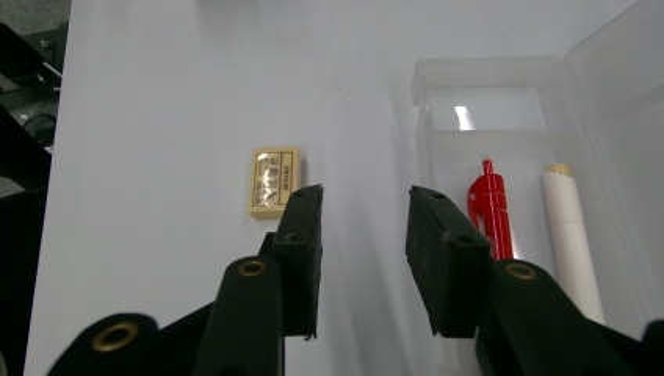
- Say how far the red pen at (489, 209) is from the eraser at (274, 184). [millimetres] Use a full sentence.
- The red pen at (489, 209) and the eraser at (274, 184) are 96 mm apart.
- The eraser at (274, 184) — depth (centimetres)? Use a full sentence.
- The depth of the eraser at (274, 184) is 16 cm.
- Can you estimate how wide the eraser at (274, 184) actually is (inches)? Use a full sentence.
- The eraser at (274, 184) is roughly 1 in across.
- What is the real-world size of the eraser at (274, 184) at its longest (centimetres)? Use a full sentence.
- Taking its longest dimension, the eraser at (274, 184) measures about 3 cm.
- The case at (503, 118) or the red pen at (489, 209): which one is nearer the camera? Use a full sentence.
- In this photo, of the case at (503, 118) and the red pen at (489, 209), the one closer to the camera is the red pen.
